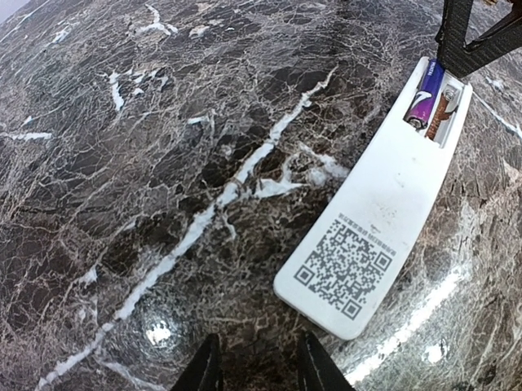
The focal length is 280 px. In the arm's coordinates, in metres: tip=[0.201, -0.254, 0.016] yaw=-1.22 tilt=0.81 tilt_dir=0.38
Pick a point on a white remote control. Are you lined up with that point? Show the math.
White remote control: at (338, 276)
Spot straight below the gripper: (261, 341)
Error right in the image ≈ 0.025 m
Error up in the image ≈ 0.023 m
Image right, in the arm's axes = (cos(yaw), sin(yaw)) = (cos(-1.22), sin(-1.22)) = (0.344, -0.939)
Image up, in the arm's axes = (-sin(yaw), cos(yaw)) = (0.939, 0.344)
Move = error right · image right + error up · image up = 0.025 · (0.344, -0.939) + 0.023 · (0.939, 0.344) = (0.030, -0.016) m
Target = tip + move = (0.201, -0.254) + (0.030, -0.016) = (0.231, -0.270) m
Length of the move = √(0.030² + (-0.016)²) = 0.034 m
Lined up (within 0.02 m)? 0.034 ≥ 0.02, so no
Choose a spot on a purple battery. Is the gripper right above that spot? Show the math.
Purple battery: at (419, 113)
Spot straight below the gripper: (261, 341)
Error right in the image ≈ 0.075 m
Error up in the image ≈ 0.091 m
Image right, in the arm's axes = (cos(yaw), sin(yaw)) = (cos(-1.22), sin(-1.22)) = (0.344, -0.939)
Image up, in the arm's axes = (-sin(yaw), cos(yaw)) = (0.939, 0.344)
Move = error right · image right + error up · image up = 0.075 · (0.344, -0.939) + 0.091 · (0.939, 0.344) = (0.111, -0.039) m
Target = tip + move = (0.201, -0.254) + (0.111, -0.039) = (0.312, -0.293) m
Length of the move = √(0.111² + (-0.039)²) = 0.118 m
Lined up (within 0.02 m)? 0.118 ≥ 0.02, so no
